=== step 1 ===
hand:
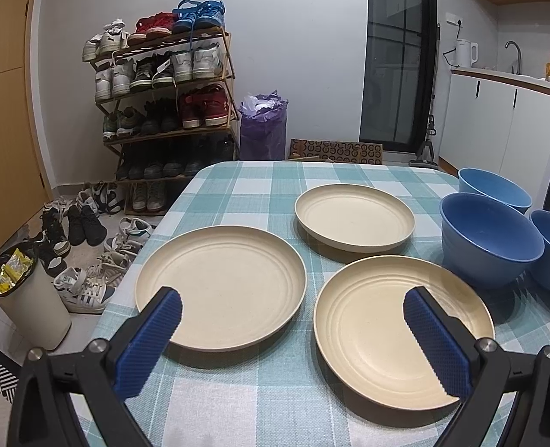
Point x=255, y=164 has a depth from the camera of 0.657 m.
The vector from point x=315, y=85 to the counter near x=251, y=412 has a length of 1.305 m.
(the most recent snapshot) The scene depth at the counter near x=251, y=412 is 0.179 m.
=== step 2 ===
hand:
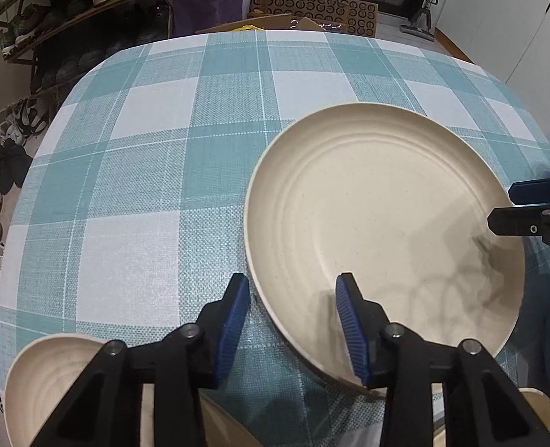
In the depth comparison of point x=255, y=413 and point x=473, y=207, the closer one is point x=255, y=413.
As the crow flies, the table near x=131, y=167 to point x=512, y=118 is 0.469 m.
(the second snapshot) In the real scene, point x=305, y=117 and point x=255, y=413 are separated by 0.181 m, point to point.
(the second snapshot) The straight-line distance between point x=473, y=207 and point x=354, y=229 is 0.103 m.
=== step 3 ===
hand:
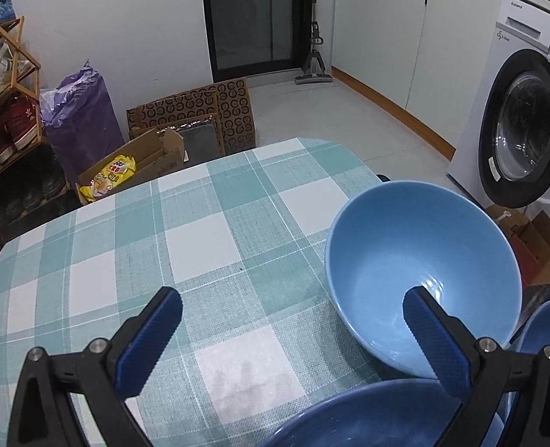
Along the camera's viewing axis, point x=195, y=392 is 0.189 m out.
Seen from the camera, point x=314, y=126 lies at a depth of 1.262 m.
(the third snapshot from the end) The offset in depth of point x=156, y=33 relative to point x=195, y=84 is -0.237 m.
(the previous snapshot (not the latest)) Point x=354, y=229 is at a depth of 0.157 m.
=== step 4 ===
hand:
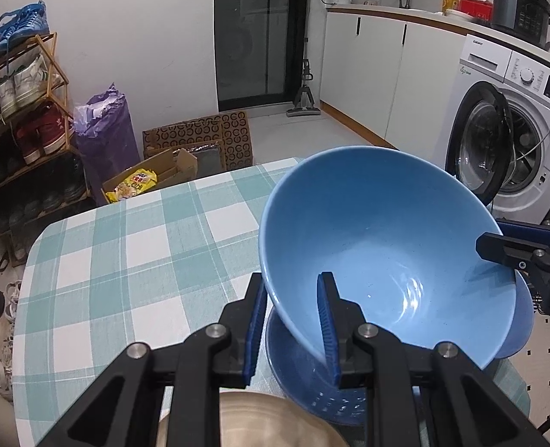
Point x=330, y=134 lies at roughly 1.689 m from the camera.
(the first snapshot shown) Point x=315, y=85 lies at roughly 1.162 m from the camera.
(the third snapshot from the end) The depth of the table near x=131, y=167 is 0.178 m.
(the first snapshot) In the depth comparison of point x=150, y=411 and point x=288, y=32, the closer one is point x=150, y=411.
